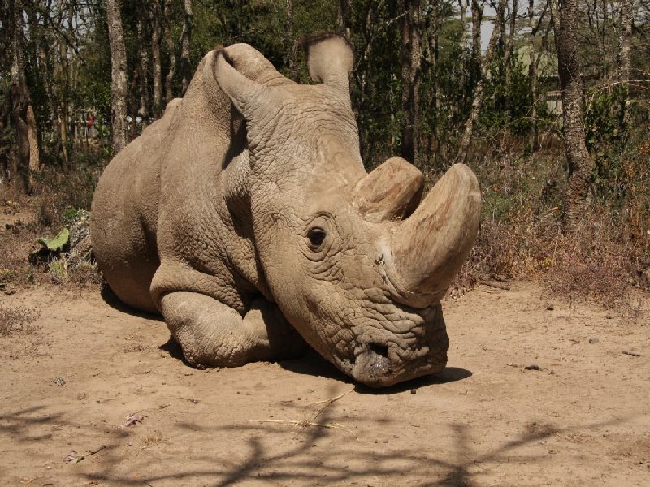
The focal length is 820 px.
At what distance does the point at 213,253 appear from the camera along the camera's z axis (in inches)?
237

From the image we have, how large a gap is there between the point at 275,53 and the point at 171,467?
23732mm

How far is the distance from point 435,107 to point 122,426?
1197cm

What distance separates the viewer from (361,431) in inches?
174

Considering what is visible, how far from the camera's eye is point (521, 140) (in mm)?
14617

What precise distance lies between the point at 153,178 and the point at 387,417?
3.24m

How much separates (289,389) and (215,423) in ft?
2.25

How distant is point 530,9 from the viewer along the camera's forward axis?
87.9 feet

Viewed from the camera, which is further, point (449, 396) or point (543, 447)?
point (449, 396)

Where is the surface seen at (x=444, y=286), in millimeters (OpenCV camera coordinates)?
(645, 235, 4453)

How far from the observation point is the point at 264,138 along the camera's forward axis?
5.45 m

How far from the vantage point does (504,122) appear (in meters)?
14.4

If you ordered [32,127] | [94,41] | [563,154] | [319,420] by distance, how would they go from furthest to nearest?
[94,41]
[32,127]
[563,154]
[319,420]

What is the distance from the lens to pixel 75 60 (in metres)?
34.7

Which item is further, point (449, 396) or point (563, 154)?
point (563, 154)

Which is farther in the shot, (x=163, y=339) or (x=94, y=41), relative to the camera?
(x=94, y=41)

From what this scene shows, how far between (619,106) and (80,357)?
769cm

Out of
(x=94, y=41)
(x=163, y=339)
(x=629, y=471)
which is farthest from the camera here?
(x=94, y=41)

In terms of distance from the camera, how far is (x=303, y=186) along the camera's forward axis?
202 inches

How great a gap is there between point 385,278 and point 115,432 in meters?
1.77

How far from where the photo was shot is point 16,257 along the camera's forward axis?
929 centimetres

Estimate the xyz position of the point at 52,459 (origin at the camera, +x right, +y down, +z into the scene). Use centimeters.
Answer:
(-141, 112, 425)

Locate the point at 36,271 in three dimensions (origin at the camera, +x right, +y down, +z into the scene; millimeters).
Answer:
(-3112, 302, 8859)
